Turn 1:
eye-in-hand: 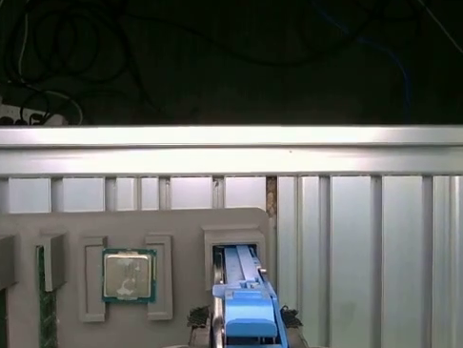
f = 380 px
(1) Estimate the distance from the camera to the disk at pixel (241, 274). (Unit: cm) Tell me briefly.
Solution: Roughly 17.6 cm.
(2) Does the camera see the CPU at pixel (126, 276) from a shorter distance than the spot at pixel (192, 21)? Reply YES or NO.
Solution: YES
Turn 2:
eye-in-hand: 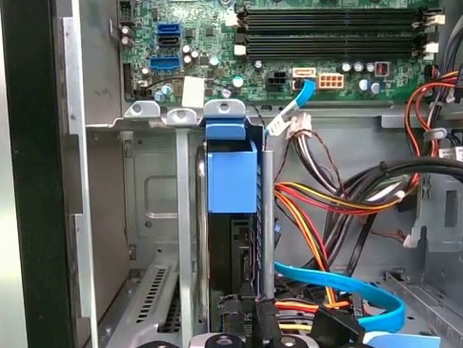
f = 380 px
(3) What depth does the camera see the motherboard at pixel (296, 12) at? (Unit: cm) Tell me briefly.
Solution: Depth: 28.5 cm.
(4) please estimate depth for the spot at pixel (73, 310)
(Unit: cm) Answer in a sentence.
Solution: That's 15.0 cm.
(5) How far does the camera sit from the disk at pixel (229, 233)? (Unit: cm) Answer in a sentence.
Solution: The disk at pixel (229, 233) sits about 16.7 cm away.
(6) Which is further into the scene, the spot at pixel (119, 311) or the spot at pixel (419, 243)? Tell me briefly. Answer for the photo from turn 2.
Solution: The spot at pixel (419, 243), by depth.
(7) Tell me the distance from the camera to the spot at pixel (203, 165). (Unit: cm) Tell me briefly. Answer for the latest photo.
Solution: Maybe 16.8 cm.
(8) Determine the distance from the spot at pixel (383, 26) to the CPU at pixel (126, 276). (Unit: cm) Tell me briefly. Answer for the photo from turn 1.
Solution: Roughly 113.0 cm.
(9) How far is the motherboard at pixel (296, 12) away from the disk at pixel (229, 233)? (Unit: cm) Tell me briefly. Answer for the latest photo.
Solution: 19.5 cm
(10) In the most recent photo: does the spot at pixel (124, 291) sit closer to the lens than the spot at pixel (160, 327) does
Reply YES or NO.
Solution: NO
